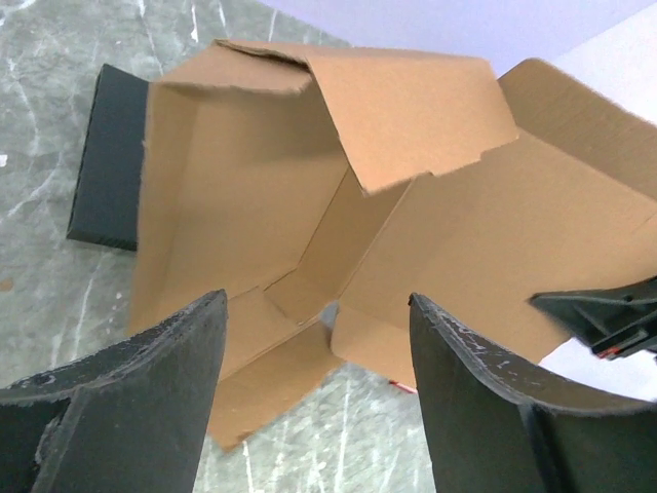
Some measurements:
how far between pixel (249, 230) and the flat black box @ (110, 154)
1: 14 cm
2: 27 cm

1: 14 cm

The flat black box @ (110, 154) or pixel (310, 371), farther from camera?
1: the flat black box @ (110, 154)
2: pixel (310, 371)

2: pixel (310, 371)

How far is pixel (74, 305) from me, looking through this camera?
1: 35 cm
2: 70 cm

1: 35 cm

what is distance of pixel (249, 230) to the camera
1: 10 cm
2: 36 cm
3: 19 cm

2: 36 cm

